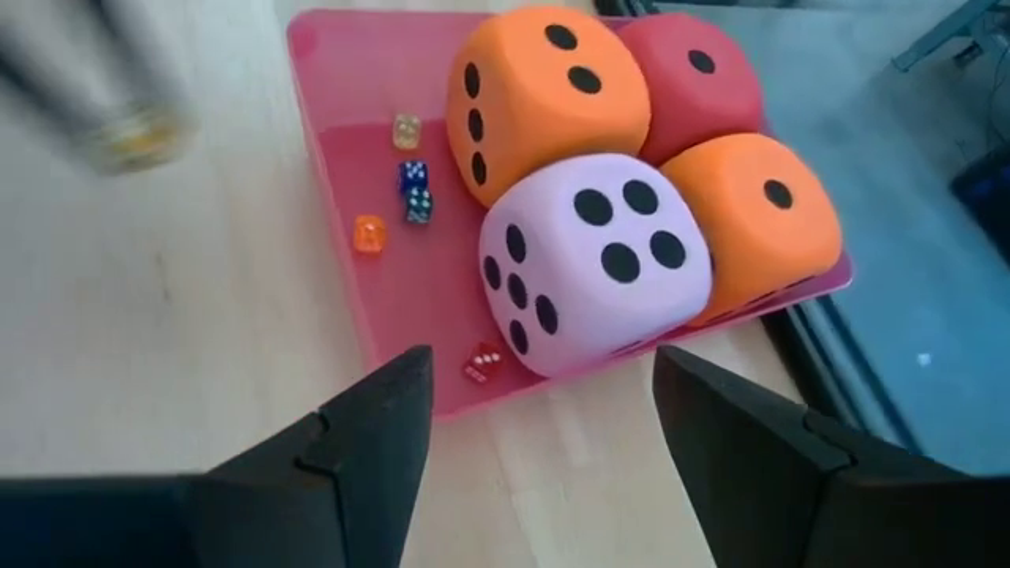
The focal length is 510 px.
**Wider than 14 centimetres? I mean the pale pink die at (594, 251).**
nope

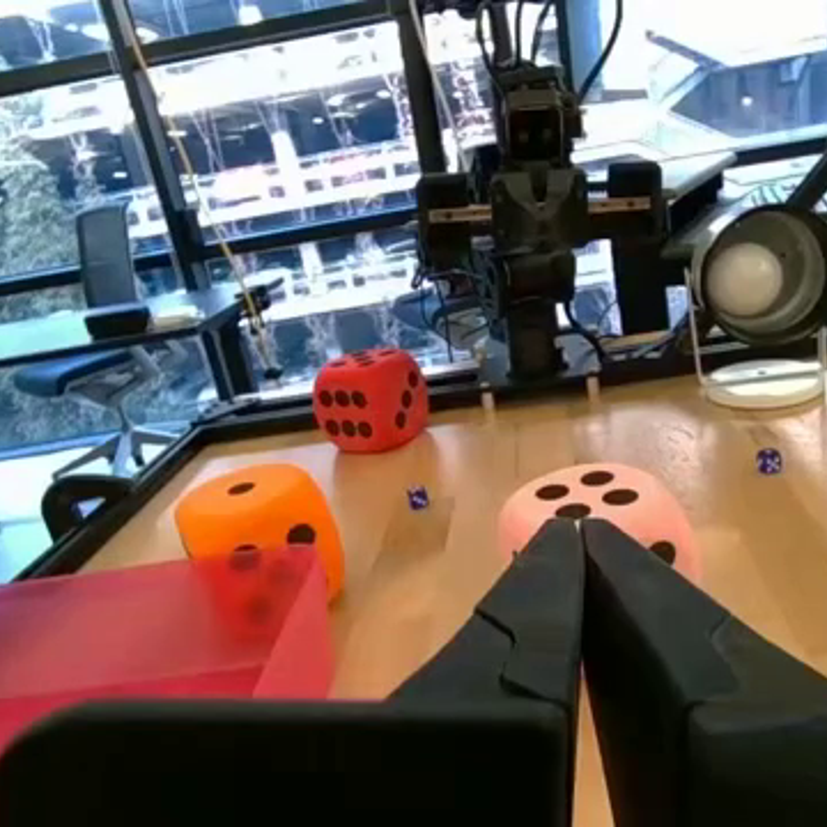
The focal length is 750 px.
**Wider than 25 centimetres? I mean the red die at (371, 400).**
nope

